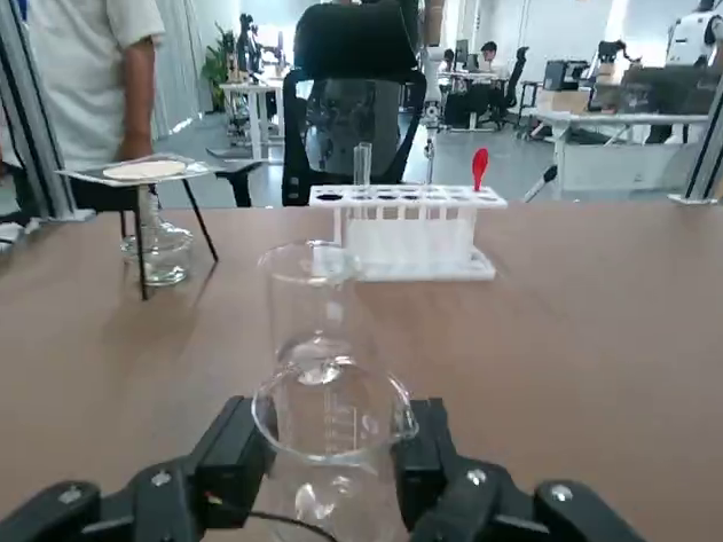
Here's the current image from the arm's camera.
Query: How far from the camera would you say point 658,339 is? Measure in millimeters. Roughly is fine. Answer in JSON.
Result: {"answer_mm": 423}
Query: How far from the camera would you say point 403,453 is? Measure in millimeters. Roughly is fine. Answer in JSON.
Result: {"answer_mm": 112}
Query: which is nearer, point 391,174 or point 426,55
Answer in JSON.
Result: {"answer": "point 391,174"}
